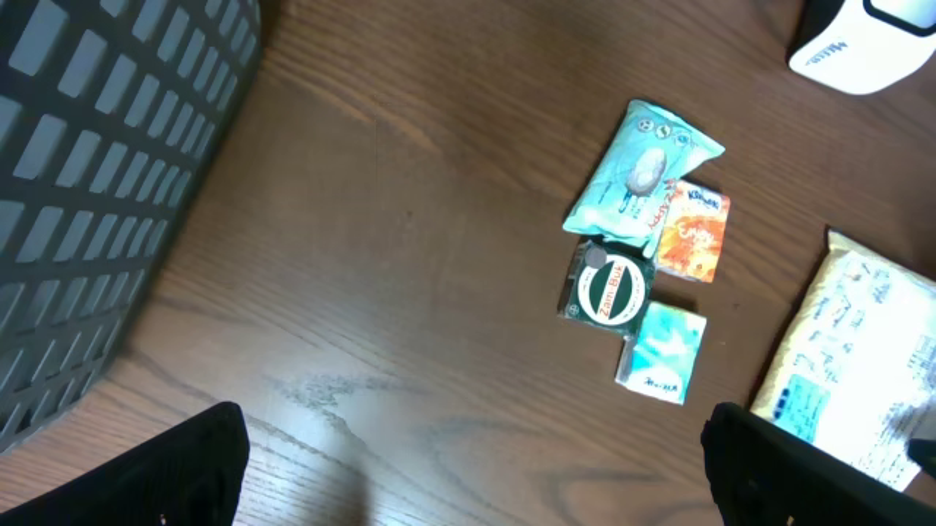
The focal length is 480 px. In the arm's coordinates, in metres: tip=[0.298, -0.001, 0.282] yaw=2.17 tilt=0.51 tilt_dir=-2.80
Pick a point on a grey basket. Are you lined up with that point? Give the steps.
Grey basket: pixel (127, 72)
Where the gripper would land: (418, 317)
Offset right in the picture ≈ -0.136 m
Offset up in the picture ≈ 0.121 m
Picture right, in the arm's axes = (cos(yaw), sin(yaw)) = (cos(2.17), sin(2.17)) = (-0.564, 0.826)
Picture up, in the arm's axes = (-sin(yaw), cos(yaw)) = (-0.826, -0.564)
Move = offset right × picture right + offset up × picture up = -0.136 × (-0.564, 0.826) + 0.121 × (-0.826, -0.564) = (-0.023, -0.181) m
Goal = tip + move = (0.298, -0.001) + (-0.023, -0.181) = (0.275, -0.182) m
Length of the move = √((-0.023)² + (-0.181)²) = 0.182 m
Lined up (within 0.02 m)? 0.182 ≥ 0.02, so no
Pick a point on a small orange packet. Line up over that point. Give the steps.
Small orange packet: pixel (696, 218)
Where the gripper would land: (418, 317)
Offset right in the picture ≈ 0.220 m
Offset up in the picture ≈ 0.082 m
Picture right, in the arm's axes = (cos(yaw), sin(yaw)) = (cos(2.17), sin(2.17)) = (-0.564, 0.826)
Picture up, in the arm's axes = (-sin(yaw), cos(yaw)) = (-0.826, -0.564)
Move = offset right × picture right + offset up × picture up = 0.220 × (-0.564, 0.826) + 0.082 × (-0.826, -0.564) = (-0.192, 0.135) m
Goal = tip + move = (0.298, -0.001) + (-0.192, 0.135) = (0.106, 0.134) m
Length of the move = √((-0.192)² + 0.135²) = 0.235 m
Lined up to begin with (within 0.02 m)? 0.235 ≥ 0.02, so no
